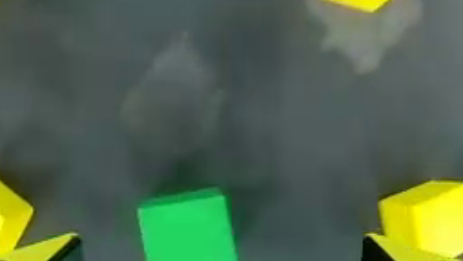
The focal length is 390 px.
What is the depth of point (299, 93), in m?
0.16
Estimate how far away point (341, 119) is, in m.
0.16
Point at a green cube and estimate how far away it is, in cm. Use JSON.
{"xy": [185, 238], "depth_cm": 12.0}
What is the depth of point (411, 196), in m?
0.14
